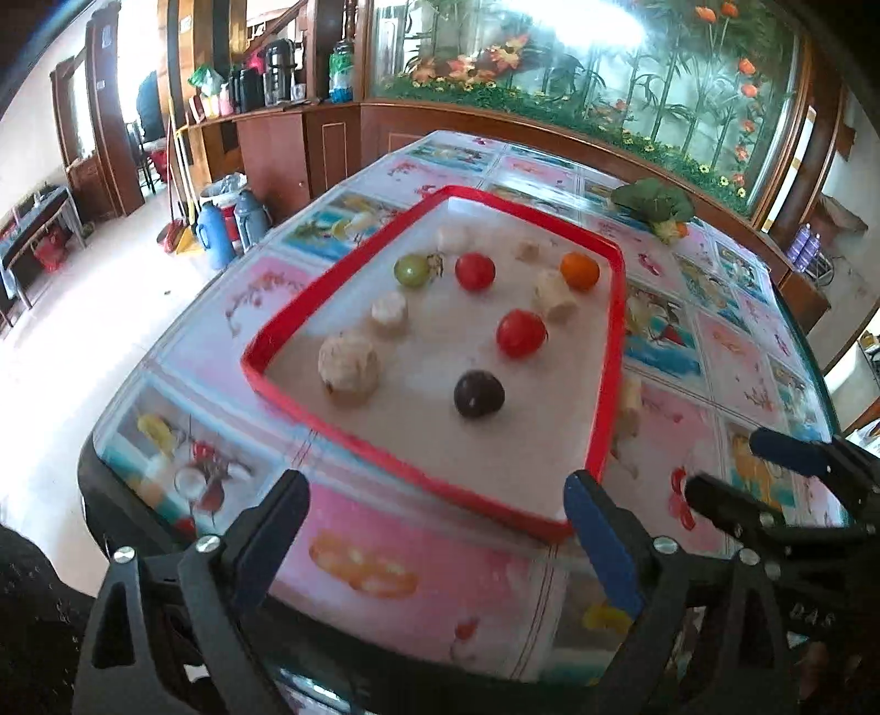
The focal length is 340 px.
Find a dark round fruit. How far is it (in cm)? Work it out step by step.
Position in the image: (478, 395)
Edge pixels: (454, 401), (501, 384)
Size in the image = √((501 − 454)² + (401 − 384)²) = 50 px
Actual size ≈ 2.7 cm
Depth = focal length × actual size ÷ size in the image = 340 × 2.7 ÷ 50 = 18.4 cm
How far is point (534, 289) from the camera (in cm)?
26.9
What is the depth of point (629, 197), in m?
0.403
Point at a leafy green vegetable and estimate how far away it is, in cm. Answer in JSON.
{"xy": [658, 202], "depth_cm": 37.2}
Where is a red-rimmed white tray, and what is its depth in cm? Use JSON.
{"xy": [505, 465], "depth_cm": 17.6}
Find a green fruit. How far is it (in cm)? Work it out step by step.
Position in the image: (411, 271)
Edge pixels: (394, 270), (430, 270)
Size in the image = 430 − 394 = 36 px
Actual size ≈ 2.7 cm
Depth = focal length × actual size ÷ size in the image = 340 × 2.7 ÷ 36 = 25.5 cm
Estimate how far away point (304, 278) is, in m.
0.252
